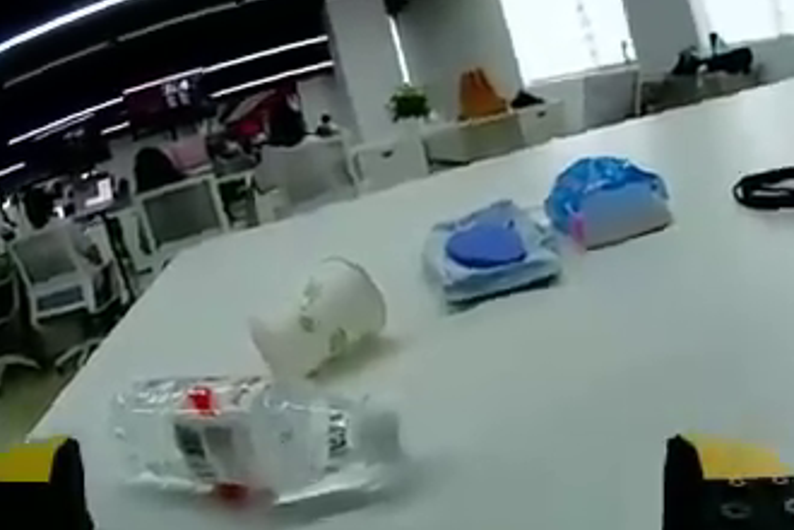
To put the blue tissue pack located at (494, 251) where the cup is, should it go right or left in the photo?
left

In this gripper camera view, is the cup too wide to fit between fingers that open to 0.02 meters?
yes

